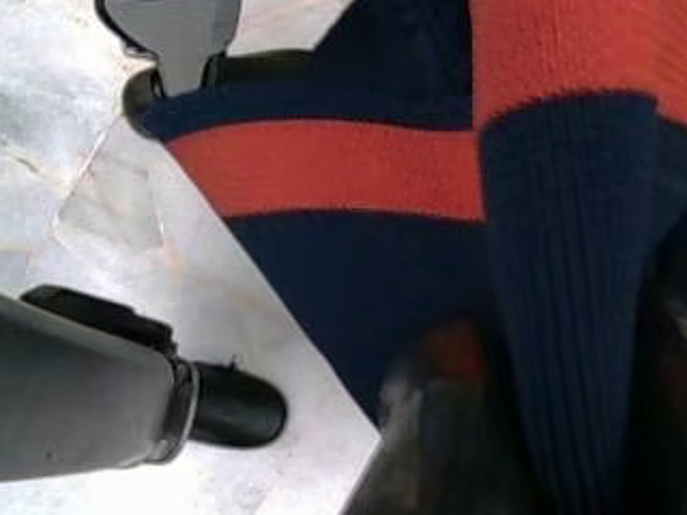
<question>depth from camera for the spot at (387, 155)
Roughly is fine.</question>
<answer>The camera is 10 centimetres from the spot at (387, 155).</answer>
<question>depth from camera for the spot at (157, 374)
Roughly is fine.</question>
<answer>The camera is 43 centimetres from the spot at (157, 374).</answer>
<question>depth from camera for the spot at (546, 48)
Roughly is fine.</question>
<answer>The camera is 7 centimetres from the spot at (546, 48).</answer>
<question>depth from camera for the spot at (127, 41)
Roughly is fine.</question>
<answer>The camera is 57 centimetres from the spot at (127, 41).</answer>
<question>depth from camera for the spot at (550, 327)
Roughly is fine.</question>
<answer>The camera is 6 centimetres from the spot at (550, 327).</answer>
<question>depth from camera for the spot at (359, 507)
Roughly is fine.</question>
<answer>The camera is 6 centimetres from the spot at (359, 507).</answer>
